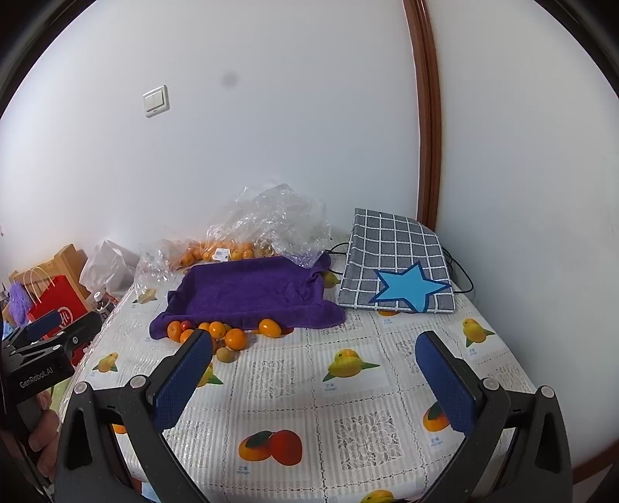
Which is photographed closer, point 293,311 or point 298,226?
point 293,311

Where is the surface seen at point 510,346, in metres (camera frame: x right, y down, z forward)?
(0.436, 0.184, 0.372)

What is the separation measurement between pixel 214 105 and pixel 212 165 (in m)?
0.19

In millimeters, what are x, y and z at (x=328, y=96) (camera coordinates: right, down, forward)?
(40, -465, 548)

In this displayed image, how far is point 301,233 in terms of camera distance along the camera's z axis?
0.60 m

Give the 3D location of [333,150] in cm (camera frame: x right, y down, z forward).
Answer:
(5.6, -32.8, 63.5)

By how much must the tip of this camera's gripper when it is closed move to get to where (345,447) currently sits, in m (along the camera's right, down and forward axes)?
(0.038, 0.196, 0.103)

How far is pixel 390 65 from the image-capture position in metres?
0.49

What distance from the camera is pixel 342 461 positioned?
21.7 centimetres

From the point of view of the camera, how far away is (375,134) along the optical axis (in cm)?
61.3

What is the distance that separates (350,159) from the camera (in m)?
0.65

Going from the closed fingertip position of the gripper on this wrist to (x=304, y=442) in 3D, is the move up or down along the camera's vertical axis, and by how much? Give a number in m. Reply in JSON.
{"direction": "down", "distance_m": 0.193}

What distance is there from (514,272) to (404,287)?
257 millimetres

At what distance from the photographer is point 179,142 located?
56.9cm

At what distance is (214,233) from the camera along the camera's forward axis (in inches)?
27.04

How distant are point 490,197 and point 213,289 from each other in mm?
696

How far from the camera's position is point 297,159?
0.64 m

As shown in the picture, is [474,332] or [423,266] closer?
[474,332]

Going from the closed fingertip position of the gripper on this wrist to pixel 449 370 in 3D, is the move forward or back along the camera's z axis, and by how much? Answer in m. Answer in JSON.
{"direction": "back", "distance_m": 0.054}

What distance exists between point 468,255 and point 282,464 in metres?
0.63

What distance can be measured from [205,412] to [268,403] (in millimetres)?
100

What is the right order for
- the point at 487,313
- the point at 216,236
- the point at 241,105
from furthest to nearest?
1. the point at 216,236
2. the point at 241,105
3. the point at 487,313

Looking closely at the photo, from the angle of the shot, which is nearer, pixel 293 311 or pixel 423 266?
pixel 293 311

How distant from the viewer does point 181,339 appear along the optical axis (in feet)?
1.20

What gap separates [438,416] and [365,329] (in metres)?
0.20

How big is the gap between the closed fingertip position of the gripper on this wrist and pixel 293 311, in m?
0.30

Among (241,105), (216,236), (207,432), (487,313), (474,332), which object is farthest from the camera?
(216,236)
